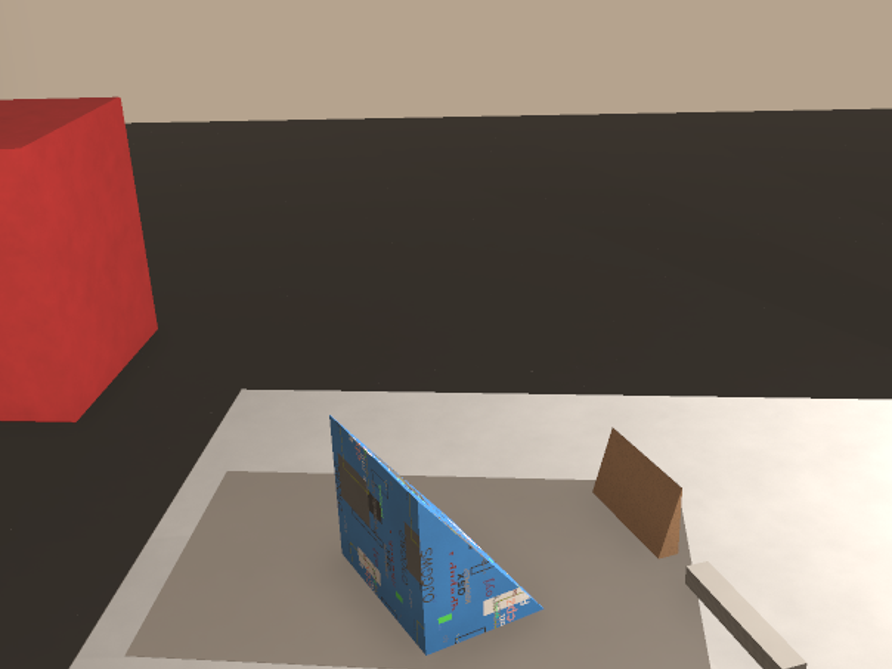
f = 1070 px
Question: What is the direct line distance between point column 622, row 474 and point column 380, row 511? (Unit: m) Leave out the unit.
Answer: 0.208

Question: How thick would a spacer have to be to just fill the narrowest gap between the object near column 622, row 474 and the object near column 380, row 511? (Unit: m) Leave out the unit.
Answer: 0.097

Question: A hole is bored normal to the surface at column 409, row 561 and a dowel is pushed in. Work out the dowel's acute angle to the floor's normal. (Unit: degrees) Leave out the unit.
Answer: 90

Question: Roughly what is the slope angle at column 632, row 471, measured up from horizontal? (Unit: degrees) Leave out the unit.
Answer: 73

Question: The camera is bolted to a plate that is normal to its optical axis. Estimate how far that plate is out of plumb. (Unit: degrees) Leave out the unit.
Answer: 23

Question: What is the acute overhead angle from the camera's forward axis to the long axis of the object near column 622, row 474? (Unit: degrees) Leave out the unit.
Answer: 20

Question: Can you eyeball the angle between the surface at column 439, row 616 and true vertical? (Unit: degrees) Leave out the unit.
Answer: 0

